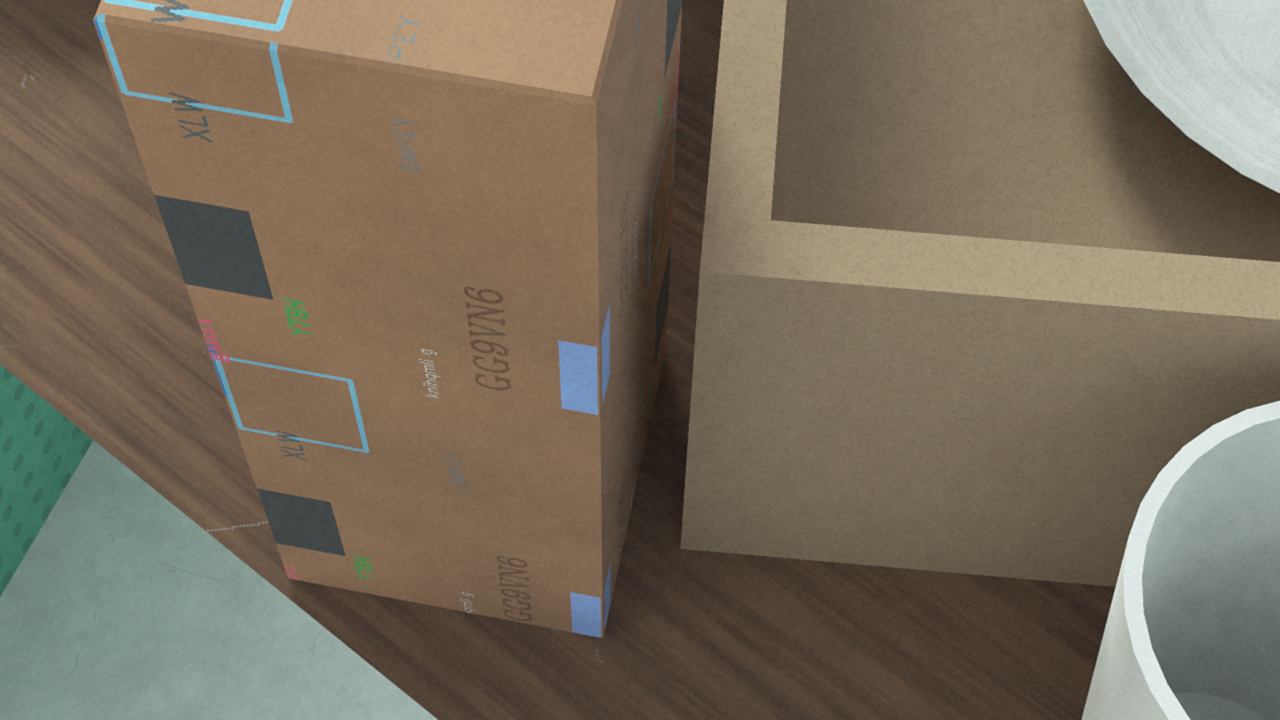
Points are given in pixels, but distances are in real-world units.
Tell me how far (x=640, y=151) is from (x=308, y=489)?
110mm

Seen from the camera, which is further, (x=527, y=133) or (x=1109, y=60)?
(x=1109, y=60)

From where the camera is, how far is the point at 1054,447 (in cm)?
41.3

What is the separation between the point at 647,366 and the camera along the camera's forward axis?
1.478 feet

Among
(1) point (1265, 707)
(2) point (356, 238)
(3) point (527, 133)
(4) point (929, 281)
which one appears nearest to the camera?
(3) point (527, 133)

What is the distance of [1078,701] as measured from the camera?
0.457 meters

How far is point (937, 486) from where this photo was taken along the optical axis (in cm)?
43.3

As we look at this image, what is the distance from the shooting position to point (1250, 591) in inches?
16.38

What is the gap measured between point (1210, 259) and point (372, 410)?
149 millimetres

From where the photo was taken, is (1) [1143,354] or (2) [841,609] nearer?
(1) [1143,354]

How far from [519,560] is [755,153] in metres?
0.104

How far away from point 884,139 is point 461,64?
247 millimetres

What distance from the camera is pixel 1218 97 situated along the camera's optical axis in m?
0.507

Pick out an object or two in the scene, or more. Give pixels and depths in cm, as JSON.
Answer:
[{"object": "box", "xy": [423, 274], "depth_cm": 33.6}]

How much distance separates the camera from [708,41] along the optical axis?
53.7 centimetres

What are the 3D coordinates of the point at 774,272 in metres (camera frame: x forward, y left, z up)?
(0.367, -0.023, 0.015)

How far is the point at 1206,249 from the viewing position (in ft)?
1.662

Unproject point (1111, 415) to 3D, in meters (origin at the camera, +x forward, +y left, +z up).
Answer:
(0.399, -0.088, -0.010)
